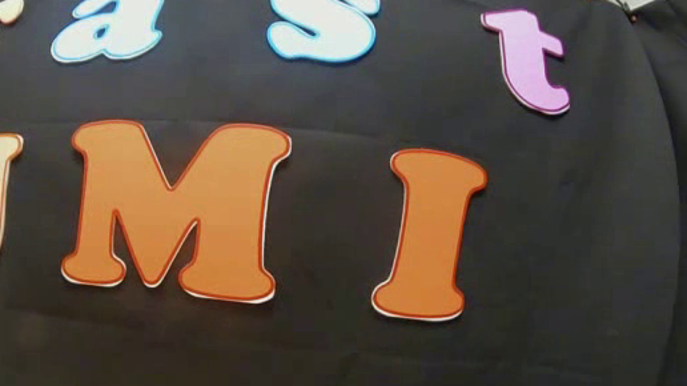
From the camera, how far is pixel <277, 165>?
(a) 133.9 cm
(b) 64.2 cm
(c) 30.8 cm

b

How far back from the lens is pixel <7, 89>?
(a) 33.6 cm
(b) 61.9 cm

b

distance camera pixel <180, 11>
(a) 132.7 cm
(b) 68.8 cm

b

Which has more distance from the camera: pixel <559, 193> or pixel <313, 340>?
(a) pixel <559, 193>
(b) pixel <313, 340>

a

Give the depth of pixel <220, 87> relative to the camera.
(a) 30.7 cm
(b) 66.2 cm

b

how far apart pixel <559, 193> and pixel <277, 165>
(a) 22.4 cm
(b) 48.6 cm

b

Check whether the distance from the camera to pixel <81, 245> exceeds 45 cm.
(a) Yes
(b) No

a

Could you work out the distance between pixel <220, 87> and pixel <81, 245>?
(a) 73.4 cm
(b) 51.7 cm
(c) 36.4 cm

c

